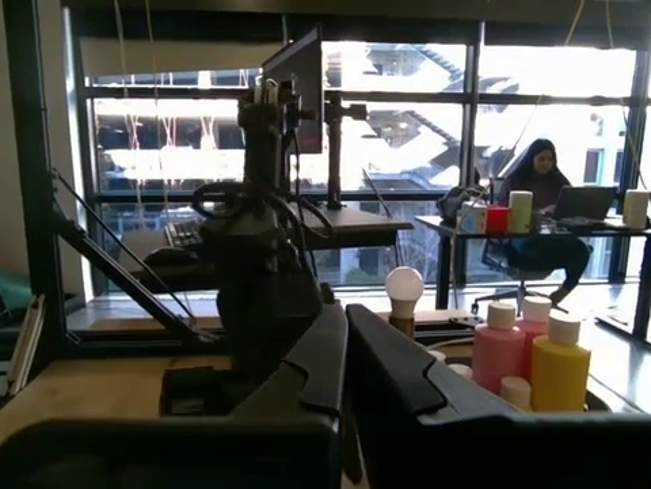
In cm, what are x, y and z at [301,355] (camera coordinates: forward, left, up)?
(7.6, 0.4, -1.9)

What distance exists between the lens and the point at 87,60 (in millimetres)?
3304

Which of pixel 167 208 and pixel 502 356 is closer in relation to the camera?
pixel 502 356

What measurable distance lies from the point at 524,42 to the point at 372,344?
414.7cm

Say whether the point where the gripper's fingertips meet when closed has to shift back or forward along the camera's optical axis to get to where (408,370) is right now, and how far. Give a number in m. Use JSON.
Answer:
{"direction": "back", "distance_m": 0.038}

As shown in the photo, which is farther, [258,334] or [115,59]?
[115,59]

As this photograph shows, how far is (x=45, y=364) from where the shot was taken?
0.661m

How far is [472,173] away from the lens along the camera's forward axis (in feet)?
11.999

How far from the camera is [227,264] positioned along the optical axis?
36.6 centimetres

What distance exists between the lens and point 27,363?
613 mm

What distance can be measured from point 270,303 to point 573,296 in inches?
153.49

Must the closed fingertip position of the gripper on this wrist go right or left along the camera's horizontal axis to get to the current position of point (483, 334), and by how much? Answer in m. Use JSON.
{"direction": "right", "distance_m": 0.156}

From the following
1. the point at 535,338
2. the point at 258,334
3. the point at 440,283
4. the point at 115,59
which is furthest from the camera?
the point at 115,59

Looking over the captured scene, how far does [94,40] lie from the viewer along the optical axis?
327.1 cm

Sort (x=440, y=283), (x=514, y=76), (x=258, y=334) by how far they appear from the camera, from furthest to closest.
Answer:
(x=514, y=76), (x=440, y=283), (x=258, y=334)

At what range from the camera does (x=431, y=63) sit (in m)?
3.521

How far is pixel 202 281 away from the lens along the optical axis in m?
1.030

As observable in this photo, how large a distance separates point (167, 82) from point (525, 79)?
9.423 feet

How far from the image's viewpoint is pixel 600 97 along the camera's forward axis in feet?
12.103

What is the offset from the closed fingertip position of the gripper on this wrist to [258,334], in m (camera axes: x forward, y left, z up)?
(0.235, 0.060, -0.053)

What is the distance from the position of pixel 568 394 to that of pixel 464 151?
3468mm

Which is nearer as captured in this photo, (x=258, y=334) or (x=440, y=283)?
(x=258, y=334)

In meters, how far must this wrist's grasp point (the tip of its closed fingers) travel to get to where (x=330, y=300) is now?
0.233

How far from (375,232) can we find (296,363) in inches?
45.14

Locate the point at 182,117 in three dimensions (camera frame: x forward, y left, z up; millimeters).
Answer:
(3442, 1141, 1009)

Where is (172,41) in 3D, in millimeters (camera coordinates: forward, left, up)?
(3283, 1166, 1546)

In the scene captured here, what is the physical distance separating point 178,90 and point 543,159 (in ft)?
8.820
